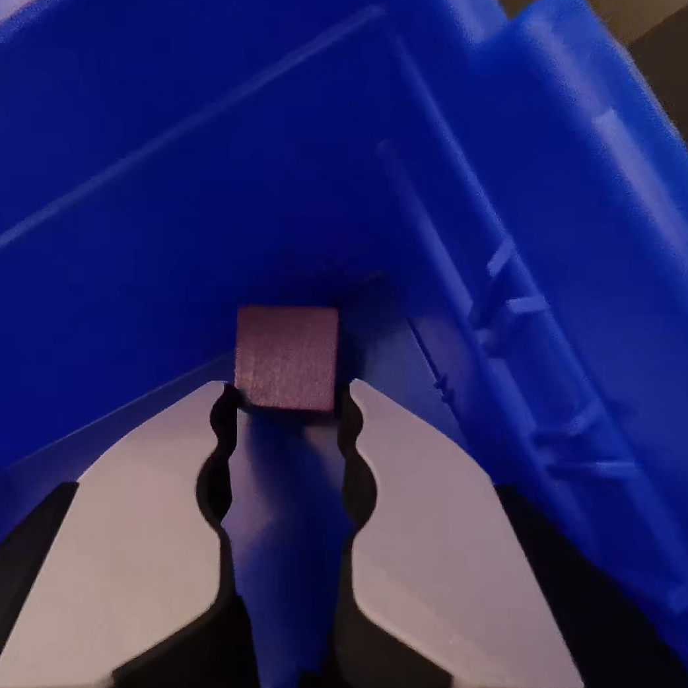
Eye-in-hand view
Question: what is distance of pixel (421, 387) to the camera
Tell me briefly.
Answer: Relative to the camera, pixel (421, 387) sits at a depth of 14.8 cm.

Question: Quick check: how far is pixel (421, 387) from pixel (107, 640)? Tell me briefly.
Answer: The actual distance between pixel (421, 387) and pixel (107, 640) is close to 10.5 cm.

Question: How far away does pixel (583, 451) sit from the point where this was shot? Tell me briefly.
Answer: The distance from the camera to pixel (583, 451) is 7.3 cm.

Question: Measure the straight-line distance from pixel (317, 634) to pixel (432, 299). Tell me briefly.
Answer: Taking depth into account, pixel (317, 634) and pixel (432, 299) are 9.4 cm apart.

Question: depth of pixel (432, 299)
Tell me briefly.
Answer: Seen from the camera, pixel (432, 299) lies at a depth of 11.5 cm.

